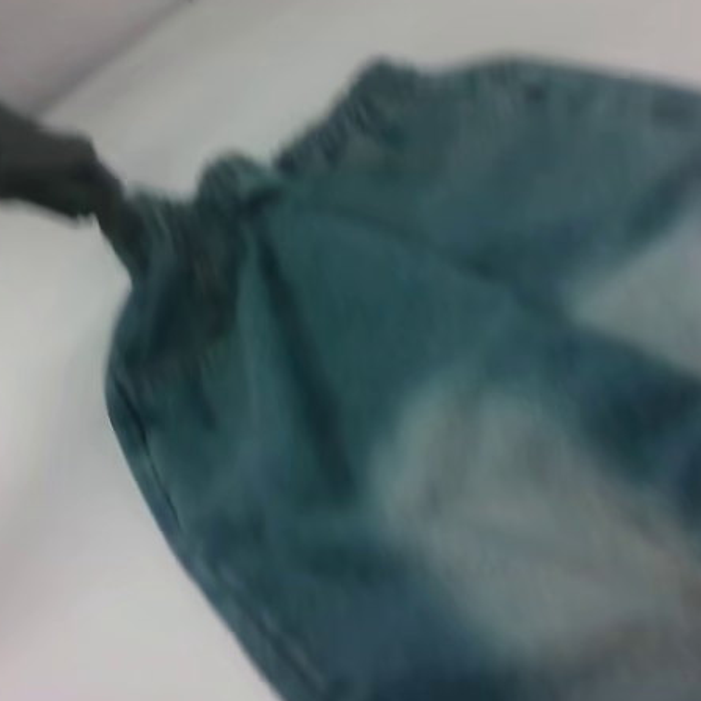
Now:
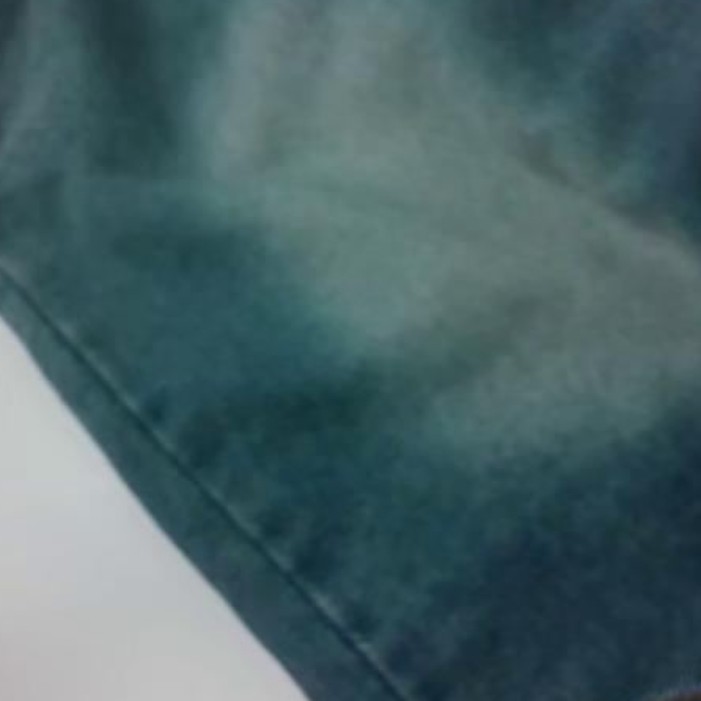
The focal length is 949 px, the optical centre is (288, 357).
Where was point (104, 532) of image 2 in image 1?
out of view
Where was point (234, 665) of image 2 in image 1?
out of view
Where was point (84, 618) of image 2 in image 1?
out of view
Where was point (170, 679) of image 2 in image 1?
out of view
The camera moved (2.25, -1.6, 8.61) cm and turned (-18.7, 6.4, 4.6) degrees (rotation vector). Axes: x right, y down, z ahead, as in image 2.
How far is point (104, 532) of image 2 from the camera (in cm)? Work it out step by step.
In image 1: out of view, so can't triangulate
Estimated depth: about 26.7 cm
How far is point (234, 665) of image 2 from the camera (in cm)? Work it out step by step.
In image 1: out of view, so can't triangulate
Estimated depth: about 23.5 cm
